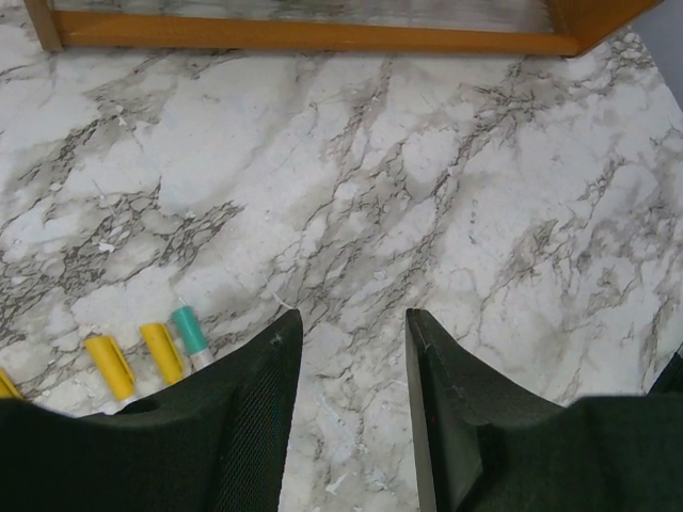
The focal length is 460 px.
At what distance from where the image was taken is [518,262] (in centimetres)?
42.2

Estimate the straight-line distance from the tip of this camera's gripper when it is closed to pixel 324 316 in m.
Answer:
0.200

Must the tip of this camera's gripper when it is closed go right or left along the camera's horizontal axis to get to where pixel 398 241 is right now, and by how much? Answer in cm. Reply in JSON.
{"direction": "right", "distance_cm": 4.3}

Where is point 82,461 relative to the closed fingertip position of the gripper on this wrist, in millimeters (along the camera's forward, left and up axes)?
(-106, 28, 2)

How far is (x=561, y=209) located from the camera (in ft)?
1.491

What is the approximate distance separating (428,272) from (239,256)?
15.5cm

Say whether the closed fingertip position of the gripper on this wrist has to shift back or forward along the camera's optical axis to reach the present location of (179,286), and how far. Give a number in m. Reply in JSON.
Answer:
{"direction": "forward", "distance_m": 0.166}

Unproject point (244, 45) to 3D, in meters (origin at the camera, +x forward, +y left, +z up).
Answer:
(0.343, 0.070, 0.153)

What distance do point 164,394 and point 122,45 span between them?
12.05 inches

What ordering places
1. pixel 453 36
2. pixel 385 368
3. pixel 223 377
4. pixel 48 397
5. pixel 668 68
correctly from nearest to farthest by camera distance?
pixel 223 377 < pixel 48 397 < pixel 385 368 < pixel 453 36 < pixel 668 68

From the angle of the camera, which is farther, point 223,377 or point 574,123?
point 574,123

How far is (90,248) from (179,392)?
252 mm

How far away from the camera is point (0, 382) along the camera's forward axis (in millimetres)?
267

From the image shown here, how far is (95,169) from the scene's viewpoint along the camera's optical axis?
1.016 ft

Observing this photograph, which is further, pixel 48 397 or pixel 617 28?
pixel 617 28

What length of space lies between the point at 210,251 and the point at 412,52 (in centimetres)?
25.7

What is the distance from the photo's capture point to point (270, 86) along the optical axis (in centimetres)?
36.4

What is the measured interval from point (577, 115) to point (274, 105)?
0.337 m

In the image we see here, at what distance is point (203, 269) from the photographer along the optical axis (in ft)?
1.057

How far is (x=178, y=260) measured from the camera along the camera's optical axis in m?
0.318

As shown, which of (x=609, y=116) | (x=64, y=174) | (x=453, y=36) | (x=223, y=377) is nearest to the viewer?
(x=223, y=377)

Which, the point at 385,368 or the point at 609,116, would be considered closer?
the point at 385,368

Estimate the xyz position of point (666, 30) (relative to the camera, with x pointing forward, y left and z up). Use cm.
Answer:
(57.0, -42.4, 29.5)

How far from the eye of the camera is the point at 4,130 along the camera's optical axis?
0.296 meters

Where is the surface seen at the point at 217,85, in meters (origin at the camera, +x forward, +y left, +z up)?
(0.349, 0.091, 0.125)

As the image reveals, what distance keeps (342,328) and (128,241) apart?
0.515 ft

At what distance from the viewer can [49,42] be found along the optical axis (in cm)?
29.3
